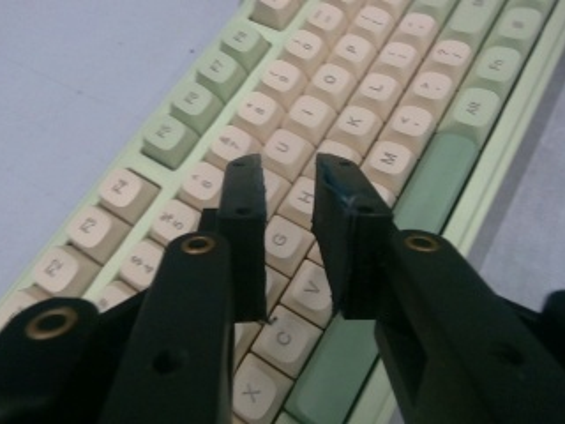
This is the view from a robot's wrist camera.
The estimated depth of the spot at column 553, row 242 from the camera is 15.3 centimetres.
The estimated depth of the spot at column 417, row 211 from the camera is 13.7 centimetres.
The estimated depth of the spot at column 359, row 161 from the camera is 14.8 centimetres.
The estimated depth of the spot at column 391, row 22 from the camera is 17.2 centimetres.
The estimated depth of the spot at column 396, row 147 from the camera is 14.6 centimetres.
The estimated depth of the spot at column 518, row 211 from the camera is 16.0 centimetres.
